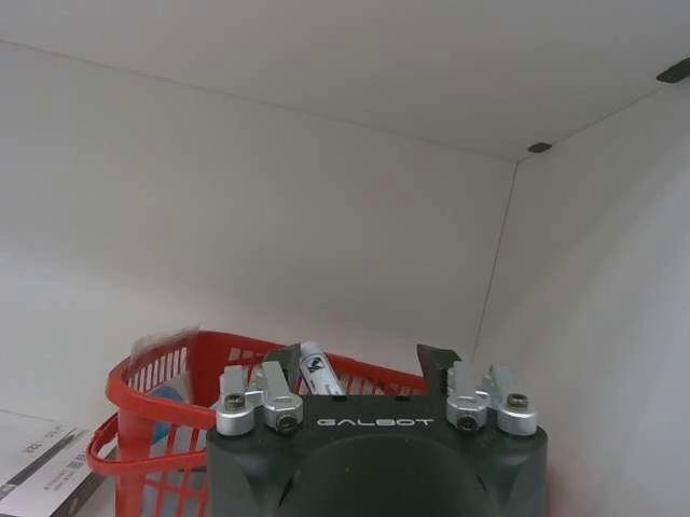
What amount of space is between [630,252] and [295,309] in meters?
0.260

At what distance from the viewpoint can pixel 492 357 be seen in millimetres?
350

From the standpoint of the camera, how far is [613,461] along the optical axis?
19.5 cm

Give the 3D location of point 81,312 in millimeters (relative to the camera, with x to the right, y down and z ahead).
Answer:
(-236, 47, 382)

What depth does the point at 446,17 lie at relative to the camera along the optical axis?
20.2cm

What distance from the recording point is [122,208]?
14.98 inches

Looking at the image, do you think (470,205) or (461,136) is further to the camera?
(470,205)

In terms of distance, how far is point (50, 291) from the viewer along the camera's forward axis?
0.381 m

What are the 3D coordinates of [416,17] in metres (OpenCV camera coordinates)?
(0.038, -0.121, 0.207)

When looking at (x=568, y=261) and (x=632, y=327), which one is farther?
(x=568, y=261)

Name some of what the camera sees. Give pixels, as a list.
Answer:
- white marker [320, 369]

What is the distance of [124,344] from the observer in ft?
1.257

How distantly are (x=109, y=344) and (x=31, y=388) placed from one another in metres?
0.082

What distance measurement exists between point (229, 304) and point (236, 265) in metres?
0.036

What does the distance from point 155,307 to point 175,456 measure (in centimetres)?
21.4

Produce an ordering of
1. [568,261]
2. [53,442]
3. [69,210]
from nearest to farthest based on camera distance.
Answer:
[568,261], [53,442], [69,210]

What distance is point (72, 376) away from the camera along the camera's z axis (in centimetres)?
38.2

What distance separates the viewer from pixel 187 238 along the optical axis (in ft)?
1.254
